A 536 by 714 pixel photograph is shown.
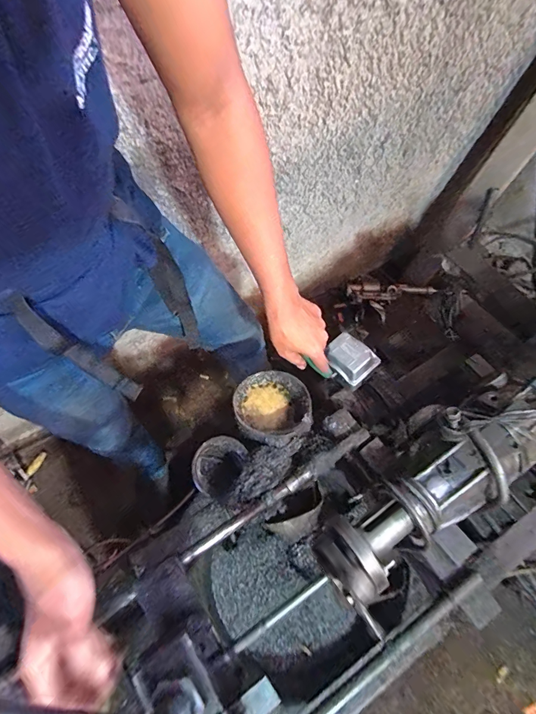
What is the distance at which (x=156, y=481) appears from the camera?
1.13 m

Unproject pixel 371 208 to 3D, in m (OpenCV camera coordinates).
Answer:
(0.346, -0.494, 1.259)

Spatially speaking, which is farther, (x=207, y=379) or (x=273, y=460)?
(x=207, y=379)

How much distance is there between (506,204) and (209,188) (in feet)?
5.03

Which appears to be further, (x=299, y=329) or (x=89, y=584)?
(x=299, y=329)

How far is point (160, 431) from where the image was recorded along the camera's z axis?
4.148ft

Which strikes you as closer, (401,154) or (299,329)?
(299,329)

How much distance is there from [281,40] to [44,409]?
30.72 inches

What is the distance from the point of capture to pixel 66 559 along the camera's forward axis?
0.33 m

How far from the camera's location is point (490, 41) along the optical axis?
37.75 inches

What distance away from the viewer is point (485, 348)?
67.8 cm

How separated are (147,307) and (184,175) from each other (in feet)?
1.31

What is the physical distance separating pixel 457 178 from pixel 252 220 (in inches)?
46.07

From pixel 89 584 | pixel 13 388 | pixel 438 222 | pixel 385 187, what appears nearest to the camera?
pixel 89 584

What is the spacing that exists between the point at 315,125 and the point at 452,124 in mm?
512

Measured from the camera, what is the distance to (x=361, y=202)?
1.21 metres

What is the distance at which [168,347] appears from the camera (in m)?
1.29

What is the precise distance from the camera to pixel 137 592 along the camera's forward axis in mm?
422

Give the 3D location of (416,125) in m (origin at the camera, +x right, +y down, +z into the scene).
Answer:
(0.414, -0.645, 1.056)

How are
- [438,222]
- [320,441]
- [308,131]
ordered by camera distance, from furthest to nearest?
[438,222]
[308,131]
[320,441]

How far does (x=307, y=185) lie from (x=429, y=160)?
1.525 feet

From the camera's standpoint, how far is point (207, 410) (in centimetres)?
129.6

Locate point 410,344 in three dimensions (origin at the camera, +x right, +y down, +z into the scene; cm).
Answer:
(51.5, -4.4, 137.3)
